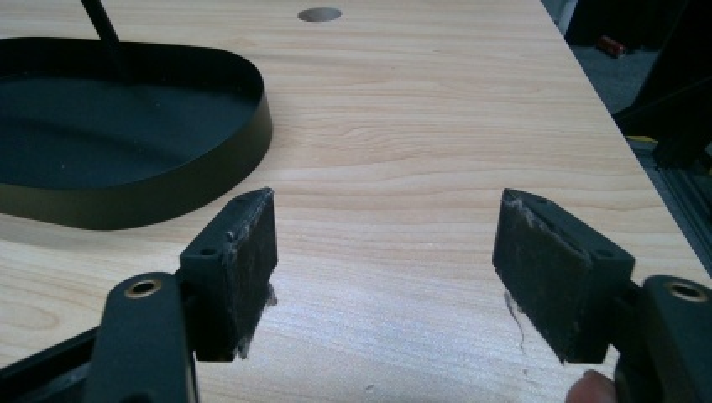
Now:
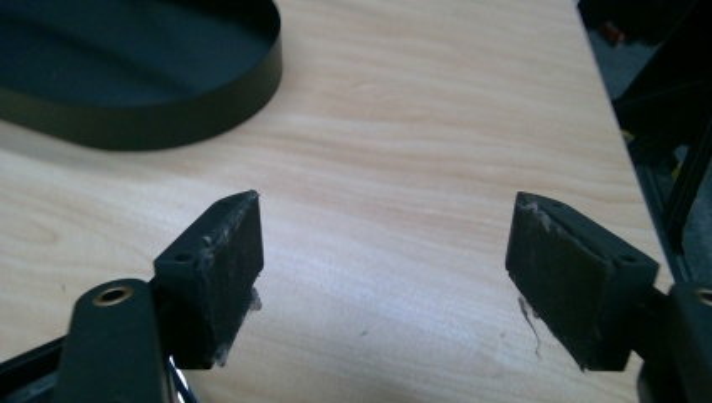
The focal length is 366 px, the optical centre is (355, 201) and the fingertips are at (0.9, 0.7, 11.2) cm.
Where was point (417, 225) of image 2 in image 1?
[417, 263]
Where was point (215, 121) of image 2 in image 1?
[210, 186]
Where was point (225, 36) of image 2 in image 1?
[218, 106]
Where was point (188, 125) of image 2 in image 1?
[182, 193]
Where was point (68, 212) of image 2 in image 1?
[69, 294]
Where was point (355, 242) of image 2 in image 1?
[354, 289]
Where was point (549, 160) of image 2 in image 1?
[551, 175]
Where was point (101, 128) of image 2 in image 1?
[100, 208]
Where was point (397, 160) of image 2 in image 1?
[391, 198]
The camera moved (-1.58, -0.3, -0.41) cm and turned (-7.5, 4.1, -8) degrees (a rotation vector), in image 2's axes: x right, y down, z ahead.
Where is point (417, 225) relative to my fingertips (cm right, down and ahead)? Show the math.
Same point in image 1: (417, 263)
Lens distortion: small
Corrected for the turn = (417, 263) rotated by (7.5, -4.1, 8) degrees = (384, 220)
Disparity in x = 384 − 417 = -33 px
Pixels from centre = 384 − 355 = 29 px
Depth = (focal length × move right − pixels from centre × move ahead) / disparity = (366 × (-1.58) − 29 × (-0.41)) / (-33) = (-578.28 − (-11.89)) / (-33) = -566.39 / (-33) = 17.2 cm
Right of the camera = (x − centre x) × depth / focal length = (417 − 355) × 17.2 / 366 = 2.9 cm
Down from the camera = (y − centre y) × depth / focal length = (225 − 201) × 17.2 / 366 = 1.1 cm
Offset = (right, down, depth) − fingertips = (2.9, 1.1, 17.2) − (0.9, 0.7, 11.2) = (2.0, 0.4, 6.0) cm
Between the fingers? no
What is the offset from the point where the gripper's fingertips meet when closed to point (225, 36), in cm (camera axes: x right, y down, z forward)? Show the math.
Same point in image 1: (218, 106)
Lens distortion: small
Corrected for the turn = (218, 106) rotated by (7.5, -4.1, 8) degrees = (199, 27)
Disparity in x = 199 − 225 = -26 px
Pixels from centre = 199 − 355 = -156 px
Depth = (focal length × move right − pixels from centre × move ahead) / disparity = (366 × (-1.58) − (-156) × (-0.41)) / (-26) = (-578.28 − 63.96) / (-26) = -642.24 / (-26) = 24.7 cm
Right of the camera = (x − centre x) × depth / focal length = (225 − 355) × 24.7 / 366 = -8.8 cm
Down from the camera = (y − centre y) × depth / focal length = (36 − 201) × 24.7 / 366 = -11.1 cm
Offset = (right, down, depth) − fingertips = (-8.8, -11.1, 24.7) − (0.9, 0.7, 11.2) = (-9.7, -11.8, 13.5) cm
Between the fingers? no
